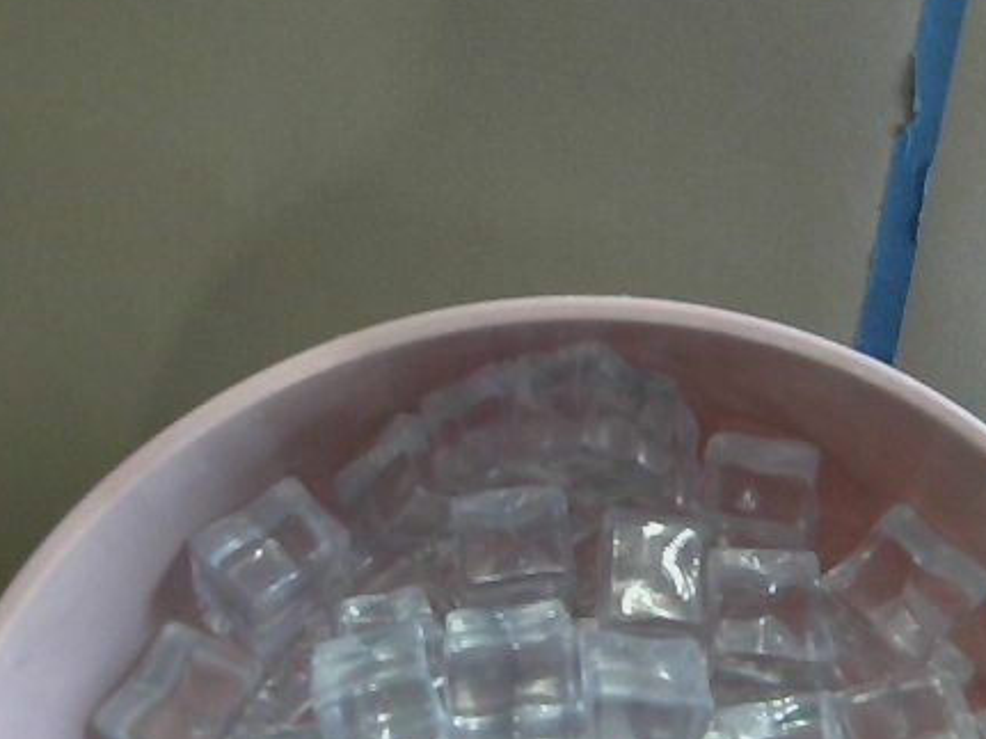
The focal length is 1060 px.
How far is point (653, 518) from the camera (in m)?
0.199
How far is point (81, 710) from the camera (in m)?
0.189
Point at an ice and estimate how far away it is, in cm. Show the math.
Location: (165, 721)
Opposite edges: (131, 675), (223, 734)
Span in the image = √((223 − 131)² + (734 − 675)²) = 109 px
Physical span ≈ 2.1 cm
Distance = focal length × physical span ÷ span in the image = 1060 × 2.1 ÷ 109 = 20.4 cm
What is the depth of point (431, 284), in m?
0.249
